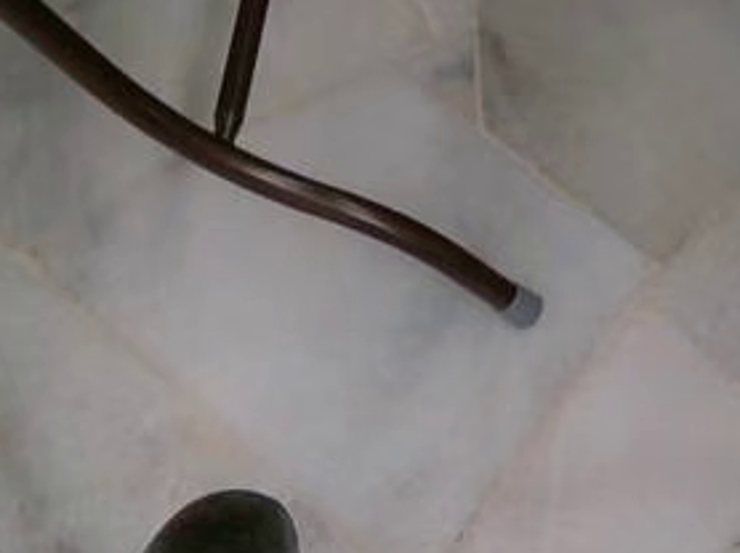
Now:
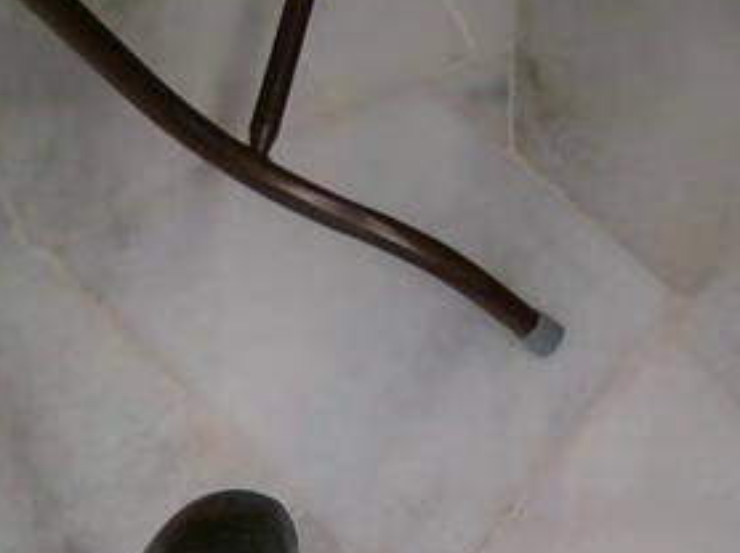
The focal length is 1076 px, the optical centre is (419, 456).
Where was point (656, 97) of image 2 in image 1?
[622, 65]
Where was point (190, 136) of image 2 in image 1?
[157, 128]
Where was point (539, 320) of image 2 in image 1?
[516, 293]
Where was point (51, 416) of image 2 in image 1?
[36, 417]
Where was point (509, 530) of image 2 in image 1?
[499, 504]
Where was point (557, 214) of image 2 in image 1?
[530, 187]
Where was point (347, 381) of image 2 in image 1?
[329, 366]
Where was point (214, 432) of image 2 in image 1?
[198, 424]
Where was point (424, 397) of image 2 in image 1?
[407, 377]
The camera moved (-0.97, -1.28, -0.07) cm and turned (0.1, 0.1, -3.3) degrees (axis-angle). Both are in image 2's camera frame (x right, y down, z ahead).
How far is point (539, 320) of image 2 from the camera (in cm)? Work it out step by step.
Match in image 1: (516, 293)
Lens distortion: small
With the camera's turn undone = (516, 293) rotated by (-0.1, -0.1, 3.3) degrees = (523, 301)
Disparity in y = 301 - 320 = -19 px
Pixels from centre = 301 - 456 = -155 px
Depth = (focal length × move down - pixels from centre × move ahead) / disparity = (1076 × (-1.28) - (-155) × (-0.07)) / (-19) = (-1377.28 - 10.85) / (-19) = -1388.13 / (-19) = 73.1 cm
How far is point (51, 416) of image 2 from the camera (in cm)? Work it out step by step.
Match in image 1: (36, 417)
Lens distortion: small
With the camera's turn undone = (36, 417) rotated by (-0.1, -0.1, 3.3) degrees = (37, 397)
Disparity in y = 397 - 416 = -19 px
Pixels from centre = 397 - 456 = -59 px
Depth = (focal length × move down - pixels from centre × move ahead) / disparity = (1076 × (-1.28) - (-59) × (-0.07)) / (-19) = (-1377.28 - 4.13) / (-19) = -1381.41 / (-19) = 72.7 cm
